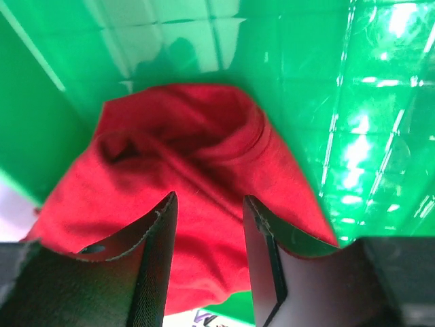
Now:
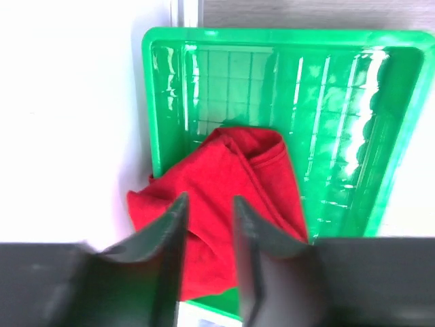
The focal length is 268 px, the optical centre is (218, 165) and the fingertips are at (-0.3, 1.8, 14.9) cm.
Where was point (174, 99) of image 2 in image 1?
out of view
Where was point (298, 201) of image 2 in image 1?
[311, 205]
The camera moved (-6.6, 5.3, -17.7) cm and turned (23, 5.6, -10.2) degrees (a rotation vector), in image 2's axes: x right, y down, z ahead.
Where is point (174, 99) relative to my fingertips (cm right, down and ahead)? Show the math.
Same point in image 1: out of view, so can't triangulate
Depth: about 31.0 cm
Right of the camera = (x - centre x) * depth / focal length = (174 - 218) * 31.0 / 268 = -5.1 cm
Down from the camera = (y - centre y) * depth / focal length = (99 - 165) * 31.0 / 268 = -7.6 cm
Offset = (right, down, depth) - fingertips = (-5.1, -7.6, 31.0) - (-0.3, 1.8, 14.9) = (-4.8, -9.4, 16.1) cm
Between the fingers? no
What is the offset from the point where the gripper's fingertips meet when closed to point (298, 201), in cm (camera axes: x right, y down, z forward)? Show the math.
Same point in image 1: (311, 205)
Lens distortion: small
Corrected for the turn = (311, 205) rotated by (-23, -5.6, 10.2) degrees = (275, 342)
Parallax in y = 342 - 201 = 141 px
Pixels from centre = 342 - 165 = 177 px
Depth = (focal length * move down - pixels from centre * move ahead) / parallax = (268 * 5.3 - 177 * (-17.7)) / 141 = (1420.4 - (-3132.9)) / 141 = 4553.3 / 141 = 32.3 cm
Right of the camera: about 9.8 cm
Down from the camera: about 4.4 cm
Offset = (right, down, depth) - fingertips = (9.8, 4.4, 32.3) - (-0.3, 1.8, 14.9) = (10.1, 2.6, 17.4) cm
Between the fingers? no
